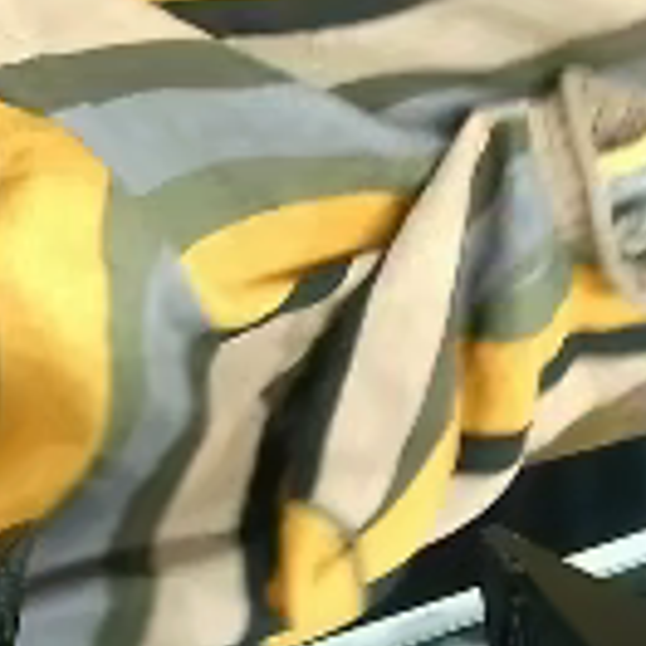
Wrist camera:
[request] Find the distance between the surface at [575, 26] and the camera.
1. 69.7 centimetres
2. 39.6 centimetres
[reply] 2.
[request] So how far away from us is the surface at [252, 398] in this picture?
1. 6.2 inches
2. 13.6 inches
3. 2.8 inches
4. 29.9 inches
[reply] 2.
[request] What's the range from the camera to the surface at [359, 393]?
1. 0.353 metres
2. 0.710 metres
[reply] 1.
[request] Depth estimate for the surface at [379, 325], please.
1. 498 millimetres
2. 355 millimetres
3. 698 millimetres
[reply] 2.
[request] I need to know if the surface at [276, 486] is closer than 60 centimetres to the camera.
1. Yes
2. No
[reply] 1.
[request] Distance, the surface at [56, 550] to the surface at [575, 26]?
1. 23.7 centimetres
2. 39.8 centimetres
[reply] 1.
